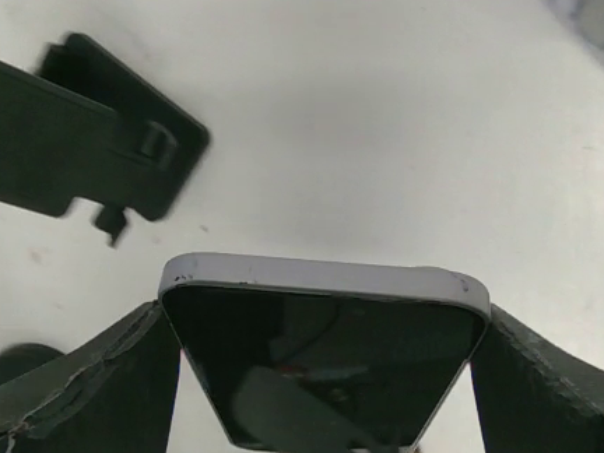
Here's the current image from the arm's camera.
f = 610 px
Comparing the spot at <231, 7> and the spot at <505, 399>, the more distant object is the spot at <231, 7>.
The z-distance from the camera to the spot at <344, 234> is 36 cm.
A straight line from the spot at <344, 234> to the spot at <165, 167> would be 12 cm long.
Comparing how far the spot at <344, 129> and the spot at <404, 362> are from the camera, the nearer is the spot at <404, 362>.
